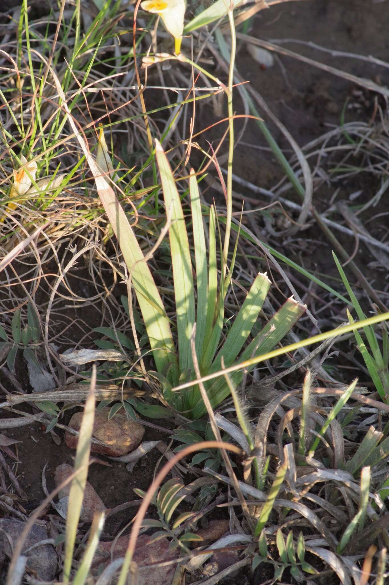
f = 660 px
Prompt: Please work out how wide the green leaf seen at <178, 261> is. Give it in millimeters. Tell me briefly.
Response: Around 8 mm, I'd say.

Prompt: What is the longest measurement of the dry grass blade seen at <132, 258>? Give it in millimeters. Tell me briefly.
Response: Estimated 155 mm.

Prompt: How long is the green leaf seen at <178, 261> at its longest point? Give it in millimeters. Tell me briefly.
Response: Roughly 103 mm.

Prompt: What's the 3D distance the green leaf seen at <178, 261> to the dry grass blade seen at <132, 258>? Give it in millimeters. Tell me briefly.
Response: Just about 21 mm.

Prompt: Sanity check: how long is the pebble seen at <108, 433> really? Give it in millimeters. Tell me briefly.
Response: Roughly 35 mm at its longest.

